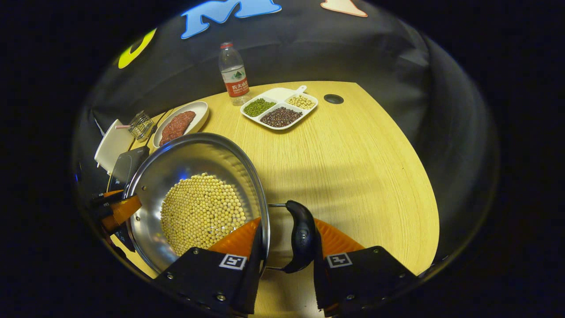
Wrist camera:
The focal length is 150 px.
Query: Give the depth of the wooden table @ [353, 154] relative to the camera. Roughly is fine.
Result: That's 226 mm.
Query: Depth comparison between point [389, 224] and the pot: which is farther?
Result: That's the pot.
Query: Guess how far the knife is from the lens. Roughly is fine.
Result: No knife in view, so I can't say.
